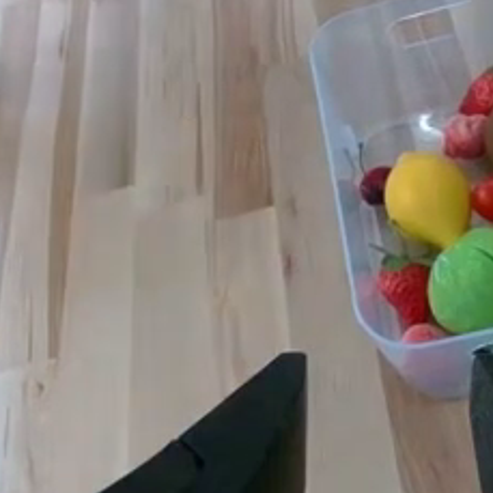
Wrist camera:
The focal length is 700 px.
<question>Turn the image upside down: which of the produce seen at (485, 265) or the yellow toy lemon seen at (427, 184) would now appear higher?</question>
<answer>The produce.</answer>
<question>Is the produce lost if only the right half of the frame is kept?</question>
<answer>No.</answer>
<question>With a gradient filter shading the lower part of the frame, which of the produce or the yellow toy lemon receives heavier shading?</question>
<answer>The produce.</answer>
<question>Pulling the produce to centre it in the picture: is the trailing edge its left or right side?</question>
<answer>Right.</answer>
<question>Taking min over x of the image's centre point and the yellow toy lemon, which would be picked, the centre or the object?</question>
<answer>The centre.</answer>
